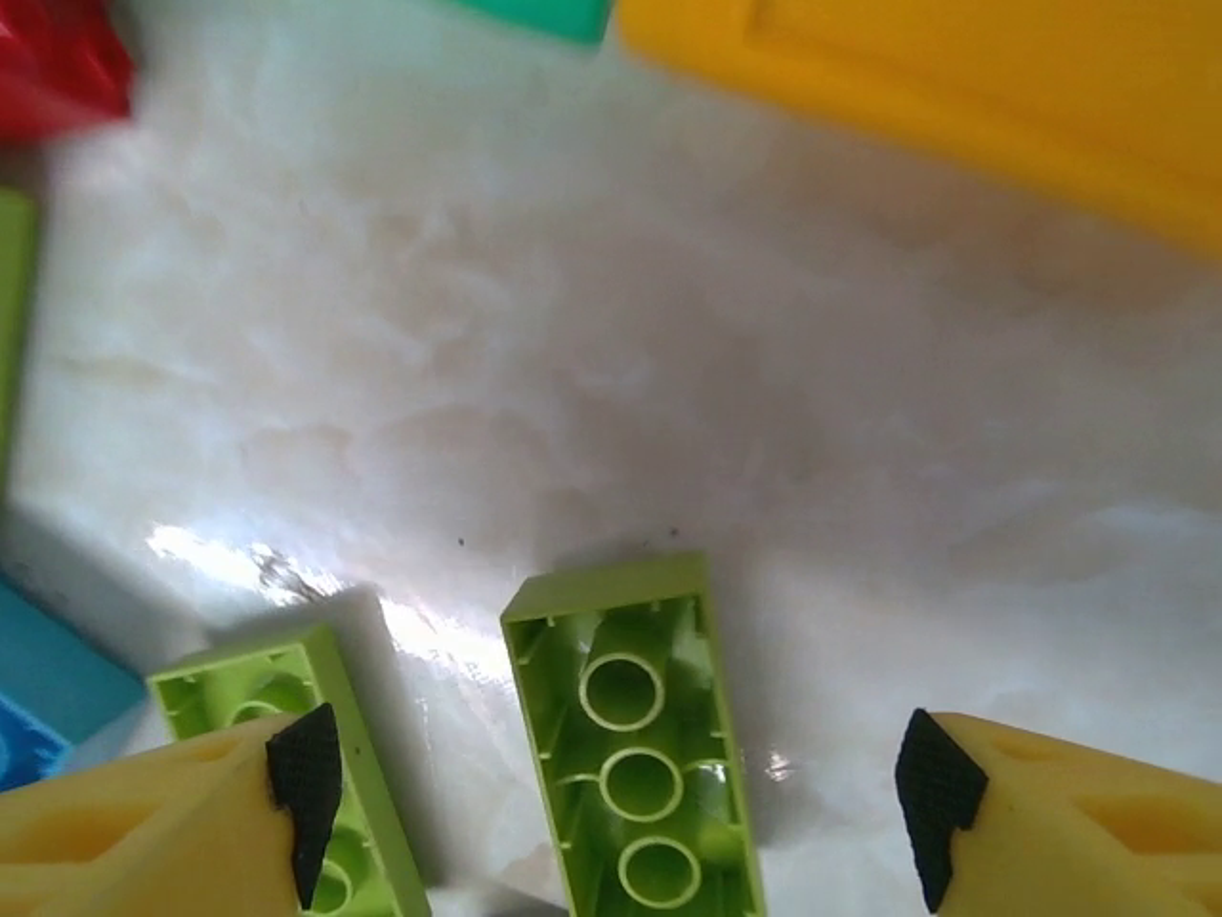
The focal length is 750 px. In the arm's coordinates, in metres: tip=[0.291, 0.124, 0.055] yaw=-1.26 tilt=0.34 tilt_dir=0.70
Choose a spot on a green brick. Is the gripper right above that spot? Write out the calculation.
Green brick: pixel (640, 765)
Where the gripper would land: (635, 672)
Offset right in the image: about 0.001 m
Offset up in the image: about -0.018 m
Image right, in the arm's axes = (cos(yaw), sin(yaw)) = (cos(-1.26), sin(-1.26)) = (0.306, -0.952)
Image up, in the arm's axes = (-sin(yaw), cos(yaw)) = (0.952, 0.306)
Move = offset right * image right + offset up * image up = 0.001 * (0.306, -0.952) + (-0.018) * (0.952, 0.306) = (-0.017, -0.006) m
Goal = tip + move = (0.291, 0.124) + (-0.017, -0.006) = (0.274, 0.118) m
Length of the move = sqrt((-0.017)^2 + (-0.006)^2) = 0.018 m
Lined up (within 0.02 m)? 0.018 < 0.02, so yes
